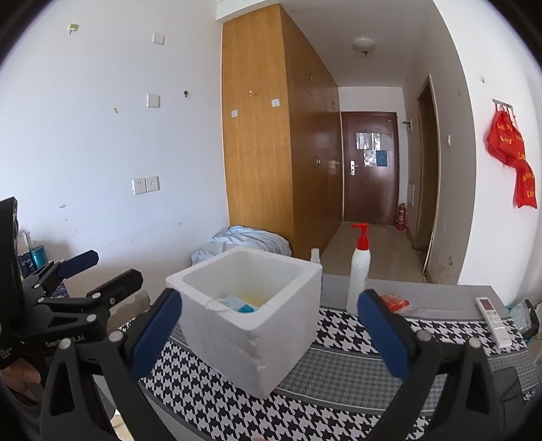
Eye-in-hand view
<question>Depth estimate for the surface at 140,152, please. (in m) Leave out the unit.</question>
<answer>1.02</answer>
<question>Can you see a red packet?</question>
<answer>Yes</answer>
<question>Where along the depth axis is the white pump bottle, counting from the camera? (in m) Leave out the unit. Write 'null' for anything that's not in the picture.</question>
<answer>0.39</answer>
